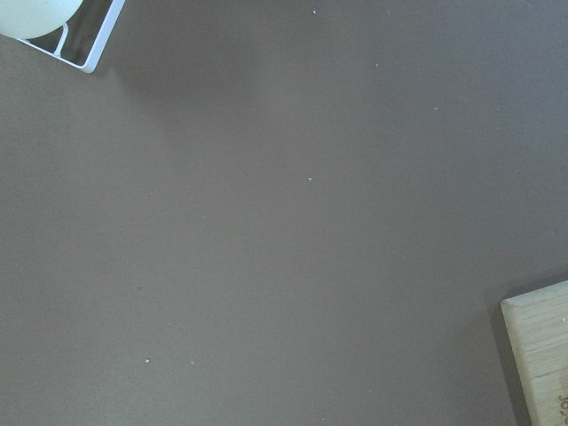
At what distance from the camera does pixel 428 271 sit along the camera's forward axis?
34.6 cm

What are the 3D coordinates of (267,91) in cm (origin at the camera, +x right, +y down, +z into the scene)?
(-1.4, -10.1, 33.6)

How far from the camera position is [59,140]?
339 millimetres

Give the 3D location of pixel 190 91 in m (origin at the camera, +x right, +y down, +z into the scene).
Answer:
(-0.077, -0.101, 0.336)

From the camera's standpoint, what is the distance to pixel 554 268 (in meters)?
0.345

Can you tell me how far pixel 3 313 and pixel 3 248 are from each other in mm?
56

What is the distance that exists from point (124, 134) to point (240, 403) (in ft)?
0.805

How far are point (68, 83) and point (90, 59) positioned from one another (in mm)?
28

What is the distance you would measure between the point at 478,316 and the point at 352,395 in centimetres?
12.6

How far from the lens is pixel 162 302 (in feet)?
1.138

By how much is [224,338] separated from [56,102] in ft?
0.785

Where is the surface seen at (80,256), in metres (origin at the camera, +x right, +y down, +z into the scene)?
(-0.170, 0.035, 0.344)

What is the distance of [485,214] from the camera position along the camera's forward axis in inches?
13.49

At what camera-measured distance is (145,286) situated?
1.135 ft

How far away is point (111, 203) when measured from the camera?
0.342 meters

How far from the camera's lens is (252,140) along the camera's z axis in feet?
1.111

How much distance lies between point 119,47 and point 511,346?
410 millimetres

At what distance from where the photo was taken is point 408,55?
1.097ft
